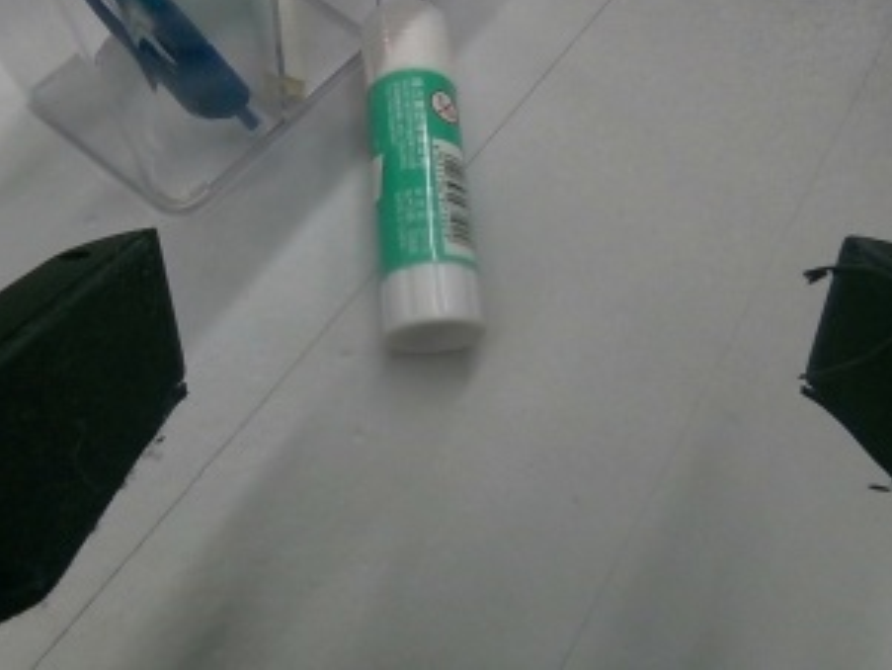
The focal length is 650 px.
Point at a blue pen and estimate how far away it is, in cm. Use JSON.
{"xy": [158, 37], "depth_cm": 14.4}
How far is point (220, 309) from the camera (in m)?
0.162
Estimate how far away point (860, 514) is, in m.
0.169
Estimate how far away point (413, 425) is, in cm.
15.8
